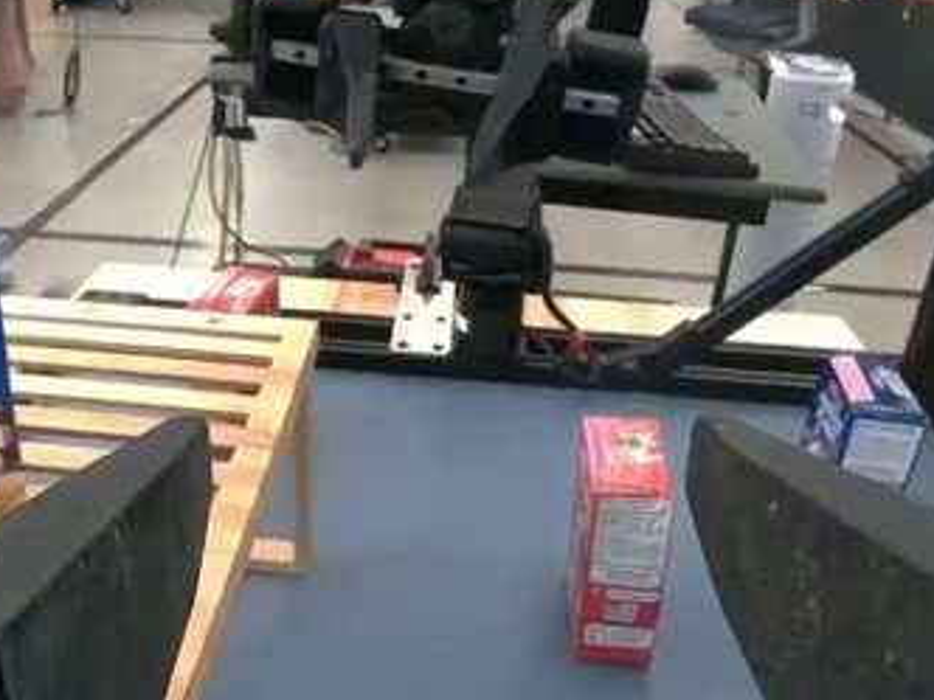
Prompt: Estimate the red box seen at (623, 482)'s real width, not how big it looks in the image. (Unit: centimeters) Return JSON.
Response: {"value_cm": 4.6}

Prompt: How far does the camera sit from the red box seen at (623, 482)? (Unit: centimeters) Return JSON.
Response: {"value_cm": 45.3}

